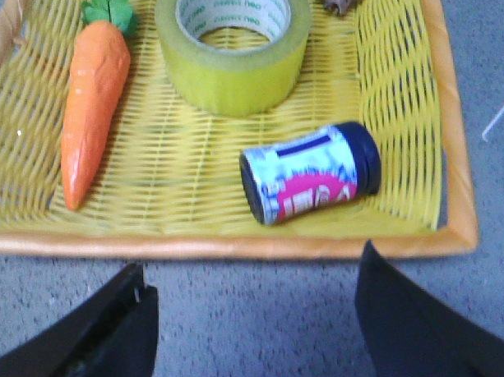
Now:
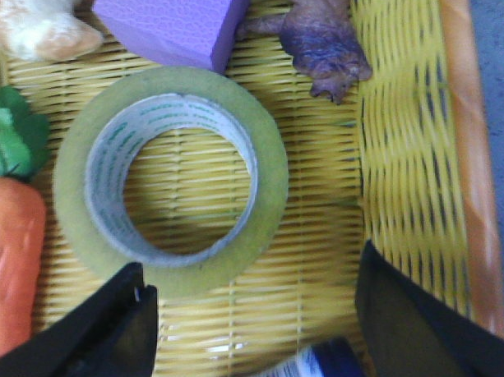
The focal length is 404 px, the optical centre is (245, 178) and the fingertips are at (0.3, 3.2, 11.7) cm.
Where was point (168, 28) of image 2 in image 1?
out of view
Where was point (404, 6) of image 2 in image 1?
out of view
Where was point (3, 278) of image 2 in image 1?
[102, 78]
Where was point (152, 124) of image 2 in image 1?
[215, 9]
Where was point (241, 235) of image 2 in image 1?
[278, 42]
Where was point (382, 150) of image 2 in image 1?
[373, 35]
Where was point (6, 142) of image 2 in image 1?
[116, 4]
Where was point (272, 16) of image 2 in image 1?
out of view
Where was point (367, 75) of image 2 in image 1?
out of view
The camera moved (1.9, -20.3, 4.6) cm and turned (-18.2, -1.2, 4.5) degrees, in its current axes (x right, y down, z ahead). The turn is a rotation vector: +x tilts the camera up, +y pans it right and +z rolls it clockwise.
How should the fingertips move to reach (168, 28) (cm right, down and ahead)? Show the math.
Match in image 1: out of view, so can't triangulate
Depth ≈ 19.3 cm
Right of the camera = (x − centre x) × depth / focal length = (168 − 245) × 19.3 / 404 = -3.7 cm
Down from the camera = (y − centre y) × depth / focal length = (28 − 178) × 19.3 / 404 = -7.2 cm
From the fingertips = (right, down, depth) − fingertips = (-3.7, -7.2, 19.3) − (0.3, 3.2, 11.7) = (-4.0, -10.4, 7.6) cm
If I closed now, would that point be between the fingertips? no
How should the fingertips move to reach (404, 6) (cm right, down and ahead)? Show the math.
Match in image 1: out of view, so can't triangulate
Depth ≈ 20.7 cm
Right of the camera = (x − centre x) × depth / focal length = (404 − 245) × 20.7 / 404 = 8.1 cm
Down from the camera = (y − centre y) × depth / focal length = (6 − 178) × 20.7 / 404 = -8.8 cm
From the fingertips = (right, down, depth) − fingertips = (8.1, -8.8, 20.7) − (0.3, 3.2, 11.7) = (7.8, -12.0, 9.0) cm
If I closed now, would that point be between the fingertips? no
